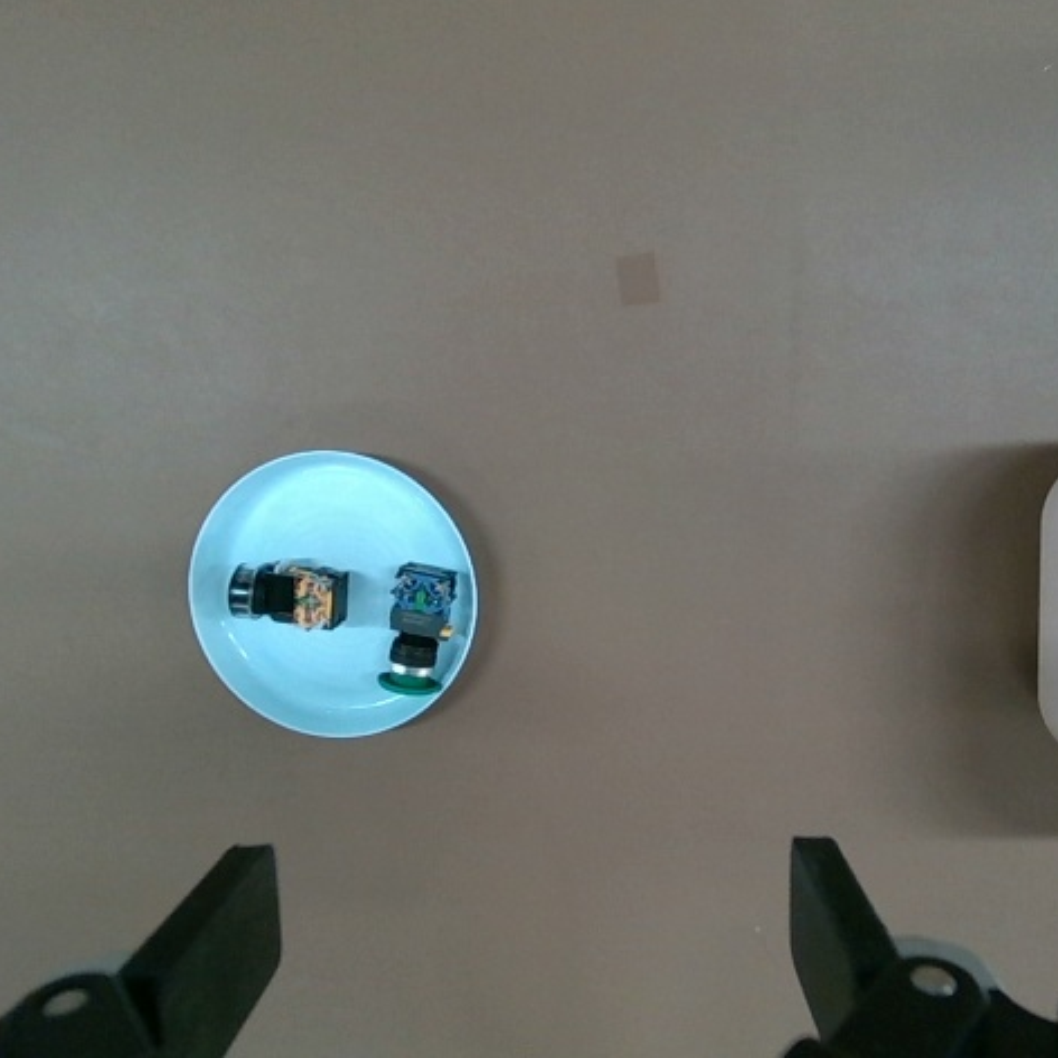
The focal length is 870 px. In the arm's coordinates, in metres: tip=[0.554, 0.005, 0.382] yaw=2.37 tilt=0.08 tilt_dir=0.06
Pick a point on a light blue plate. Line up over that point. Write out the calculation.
Light blue plate: pixel (346, 509)
Where the gripper would land: (613, 535)
Offset right in the image ≈ -0.170 m
Offset up in the image ≈ 0.019 m
Image right, in the arm's axes = (cos(yaw), sin(yaw)) = (cos(2.37), sin(2.37)) = (-0.717, 0.697)
Image up, in the arm's axes = (-sin(yaw), cos(yaw)) = (-0.697, -0.717)
Move = offset right × image right + offset up × image up = -0.170 × (-0.717, 0.697) + 0.019 × (-0.697, -0.717) = (0.109, -0.132) m
New position = tip + move = (0.554, 0.005) + (0.109, -0.132) = (0.663, -0.127) m
Distance to move = √(0.109² + (-0.132)²) = 0.171 m
Lined up already (within 0.02 m)? 0.171 ≥ 0.02, so no
